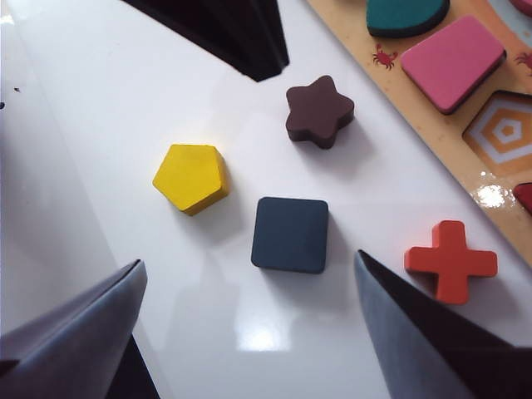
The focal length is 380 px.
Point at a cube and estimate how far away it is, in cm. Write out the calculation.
Location: (290, 233)
Opposite edges: (253, 232), (327, 237)
Apparent size = √((327 - 253)² + (237 - 232)²) = 74 px
True size ≈ 3.3 cm
Distance = focal length × true size / apparent size = 380 × 3.3 / 74 = 16.9 cm
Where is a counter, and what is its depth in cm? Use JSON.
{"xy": [100, 100], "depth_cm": 22.0}
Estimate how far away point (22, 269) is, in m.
0.212
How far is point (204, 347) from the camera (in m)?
0.184
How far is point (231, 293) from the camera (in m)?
0.185
